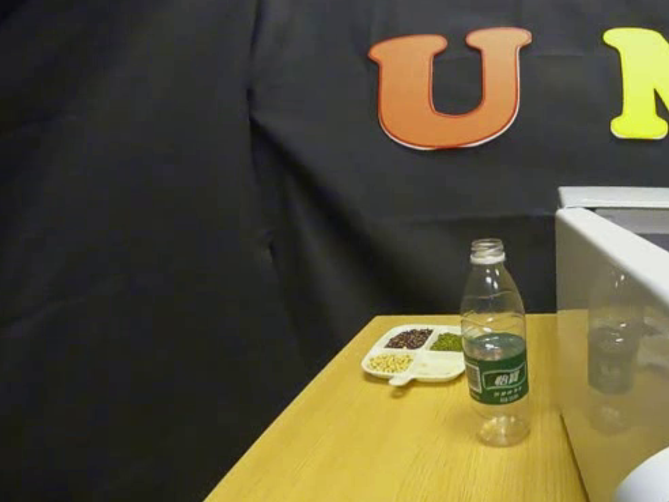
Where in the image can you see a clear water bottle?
[495, 350]

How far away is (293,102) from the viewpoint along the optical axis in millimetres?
869

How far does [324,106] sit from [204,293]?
450 mm

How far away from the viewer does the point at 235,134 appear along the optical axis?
0.85 meters

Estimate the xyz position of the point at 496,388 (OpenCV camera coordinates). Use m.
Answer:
(0.140, 0.139, 0.346)

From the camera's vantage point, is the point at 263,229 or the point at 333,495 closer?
the point at 333,495

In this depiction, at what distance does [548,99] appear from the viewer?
700mm

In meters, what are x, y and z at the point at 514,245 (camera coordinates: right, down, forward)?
(0.323, -0.016, 0.739)

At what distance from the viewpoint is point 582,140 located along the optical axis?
26.91 inches

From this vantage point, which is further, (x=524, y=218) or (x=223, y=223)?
(x=223, y=223)

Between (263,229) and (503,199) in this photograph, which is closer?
(503,199)

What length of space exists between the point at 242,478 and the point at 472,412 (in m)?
0.27

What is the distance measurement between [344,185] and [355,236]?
11.4 cm

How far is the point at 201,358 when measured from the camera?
0.78m

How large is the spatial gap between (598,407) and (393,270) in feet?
2.05

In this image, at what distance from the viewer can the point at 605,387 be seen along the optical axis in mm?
202

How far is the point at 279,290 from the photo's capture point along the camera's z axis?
900 mm

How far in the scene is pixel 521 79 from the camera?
0.72m
